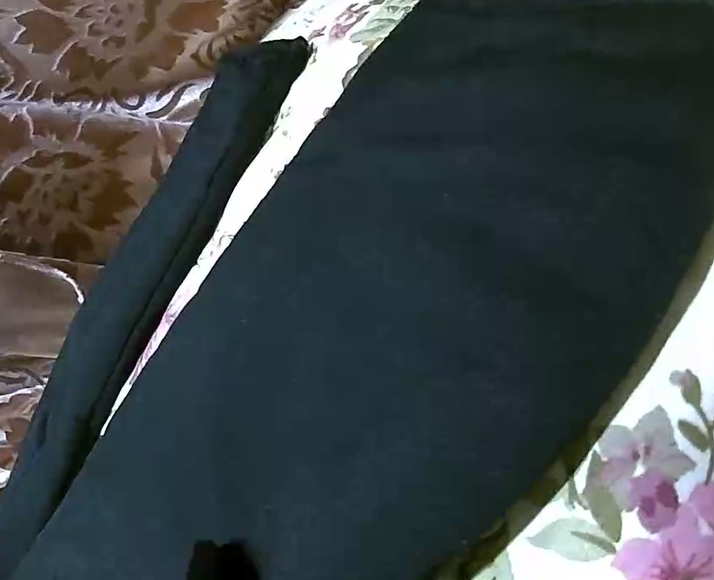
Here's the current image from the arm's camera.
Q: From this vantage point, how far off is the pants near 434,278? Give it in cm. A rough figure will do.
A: 10 cm
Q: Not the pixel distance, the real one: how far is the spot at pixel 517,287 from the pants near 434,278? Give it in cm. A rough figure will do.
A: 2 cm
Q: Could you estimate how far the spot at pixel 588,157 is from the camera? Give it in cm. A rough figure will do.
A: 9 cm
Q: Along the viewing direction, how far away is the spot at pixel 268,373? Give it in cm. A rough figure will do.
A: 13 cm
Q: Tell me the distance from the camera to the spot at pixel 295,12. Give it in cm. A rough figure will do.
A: 37 cm
